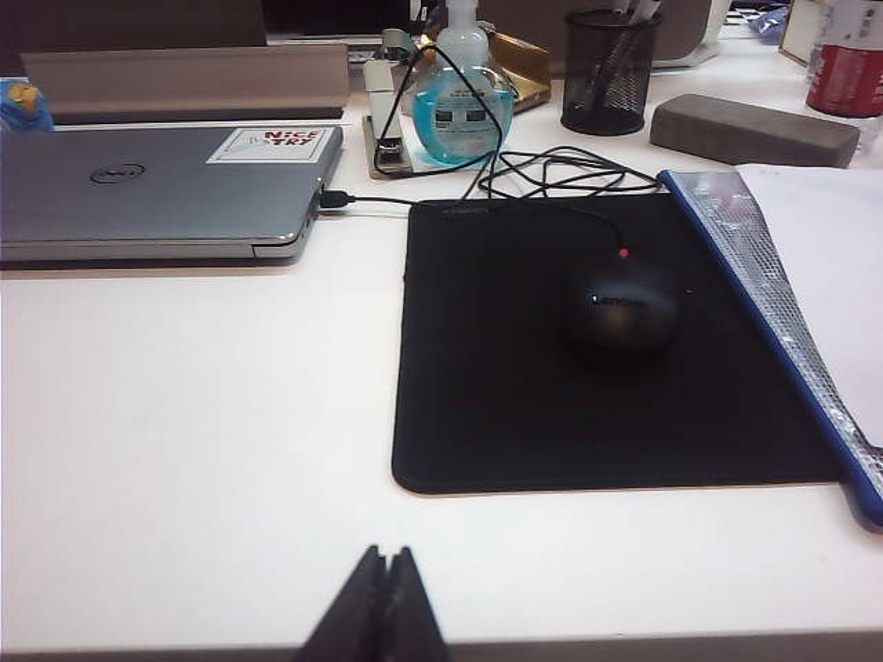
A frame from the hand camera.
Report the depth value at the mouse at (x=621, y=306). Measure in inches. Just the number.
13

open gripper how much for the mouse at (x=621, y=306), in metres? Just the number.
0.06

